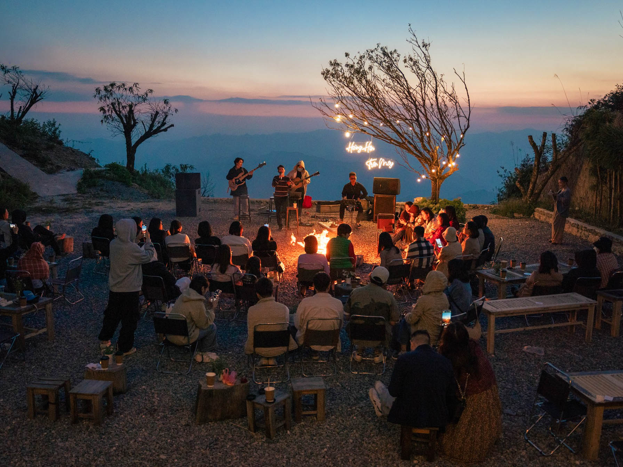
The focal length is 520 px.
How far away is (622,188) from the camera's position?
1389 cm

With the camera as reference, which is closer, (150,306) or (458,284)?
(458,284)

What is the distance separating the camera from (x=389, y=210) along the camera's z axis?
48.8 feet

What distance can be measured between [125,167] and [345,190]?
13.7 m

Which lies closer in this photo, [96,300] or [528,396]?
[528,396]

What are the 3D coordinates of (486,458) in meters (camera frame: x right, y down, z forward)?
(1.57, 2.01, 4.69)

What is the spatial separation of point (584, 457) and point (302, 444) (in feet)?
8.35

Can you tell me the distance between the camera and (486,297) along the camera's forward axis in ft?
29.7

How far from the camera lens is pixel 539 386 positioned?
493 cm

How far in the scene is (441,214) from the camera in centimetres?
1042

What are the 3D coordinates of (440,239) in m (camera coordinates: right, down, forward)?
(2.53, 0.12, 10.28)

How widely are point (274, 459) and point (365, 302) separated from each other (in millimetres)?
2224

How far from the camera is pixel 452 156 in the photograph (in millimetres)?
16888

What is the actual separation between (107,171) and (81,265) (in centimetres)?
1609

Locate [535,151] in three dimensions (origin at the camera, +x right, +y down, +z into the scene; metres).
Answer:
(7.68, -2.80, 17.99)

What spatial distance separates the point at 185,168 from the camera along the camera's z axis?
89.9ft

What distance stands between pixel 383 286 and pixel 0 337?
5.11 m

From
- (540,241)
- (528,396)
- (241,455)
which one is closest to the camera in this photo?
(241,455)

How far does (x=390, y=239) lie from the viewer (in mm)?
8718

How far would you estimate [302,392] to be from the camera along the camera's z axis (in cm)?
514

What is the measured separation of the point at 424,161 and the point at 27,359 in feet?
44.8

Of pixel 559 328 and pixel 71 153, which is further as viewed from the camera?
pixel 71 153

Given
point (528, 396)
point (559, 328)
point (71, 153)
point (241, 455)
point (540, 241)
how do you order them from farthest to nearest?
point (71, 153) > point (540, 241) > point (559, 328) > point (528, 396) > point (241, 455)
